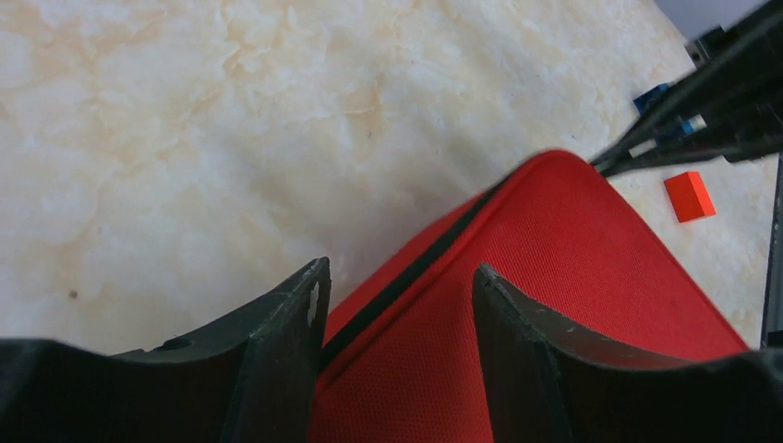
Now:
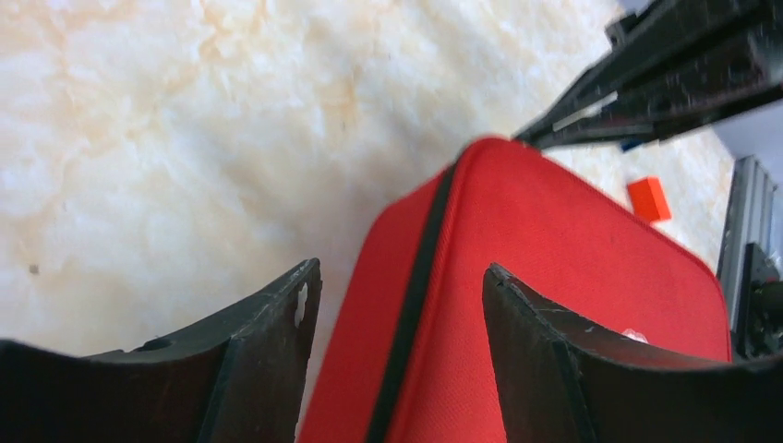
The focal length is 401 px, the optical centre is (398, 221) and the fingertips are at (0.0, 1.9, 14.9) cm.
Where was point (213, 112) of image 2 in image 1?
[240, 128]
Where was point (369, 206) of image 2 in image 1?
[399, 216]
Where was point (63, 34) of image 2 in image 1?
[93, 60]
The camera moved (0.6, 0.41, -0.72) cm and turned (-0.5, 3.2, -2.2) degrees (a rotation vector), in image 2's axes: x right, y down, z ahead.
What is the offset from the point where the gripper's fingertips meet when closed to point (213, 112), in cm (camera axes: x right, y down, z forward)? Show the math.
In image 1: (240, 128)
Lens distortion: small
With the camera's turn undone = (240, 128) rotated by (0.5, -3.2, 2.2) degrees = (217, 115)
Shift in x = 217 - 213 = 4 px, too small to triangulate
Depth by eye ~ 24.5 cm
Right of the camera ~ -11.4 cm
Down from the camera ~ -6.8 cm
Offset = (right, down, depth) - fingertips = (-11.4, -6.8, 24.5) - (0.0, 1.9, 14.9) = (-11.4, -8.7, 9.6) cm
Between the fingers? no
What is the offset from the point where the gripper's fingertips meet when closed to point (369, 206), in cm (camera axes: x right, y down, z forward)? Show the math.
In image 1: (399, 216)
Lens distortion: small
With the camera's turn undone = (399, 216) rotated by (0.5, -3.2, 2.2) degrees = (377, 212)
Shift in x = 377 - 369 = 8 px, too small to triangulate
Depth by eye ~ 28.2 cm
Right of the camera = (x - centre x) * depth / focal length = (369 - 398) * 28.2 / 401 = -2.0 cm
Down from the camera = (y - centre y) * depth / focal length = (206 - 221) * 28.2 / 401 = -1.1 cm
Offset = (right, down, depth) - fingertips = (-2.0, -1.1, 28.2) - (0.0, 1.9, 14.9) = (-2.0, -3.0, 13.3) cm
Between the fingers? no
